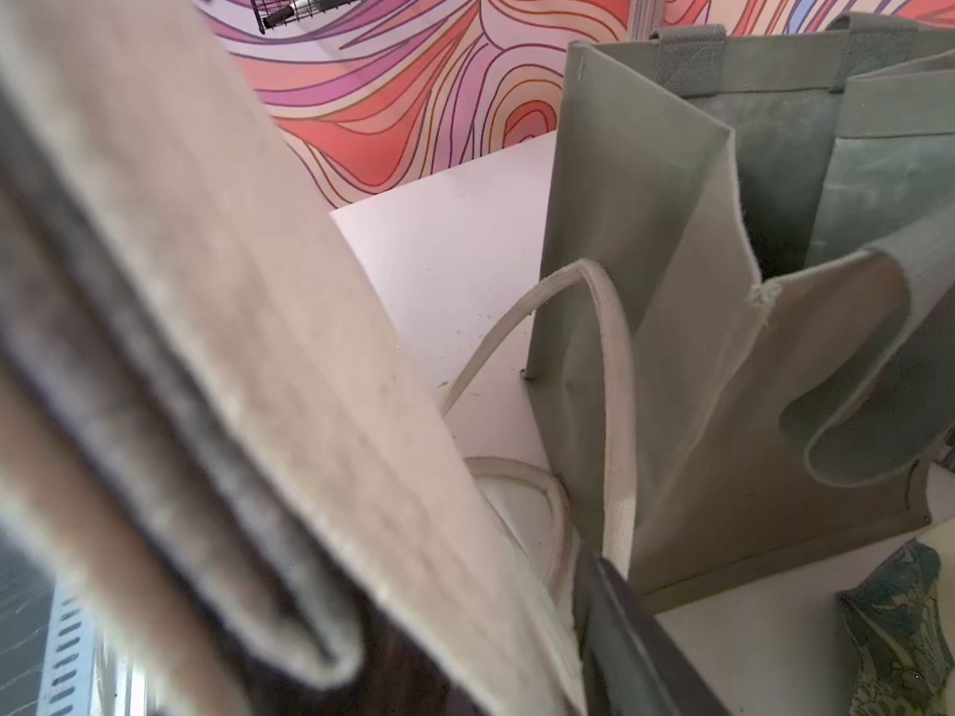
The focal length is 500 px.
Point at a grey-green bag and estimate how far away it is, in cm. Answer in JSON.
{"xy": [880, 243], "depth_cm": 16.4}
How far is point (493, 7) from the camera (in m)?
0.687
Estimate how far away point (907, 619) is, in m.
0.288
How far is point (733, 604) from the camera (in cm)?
36.0
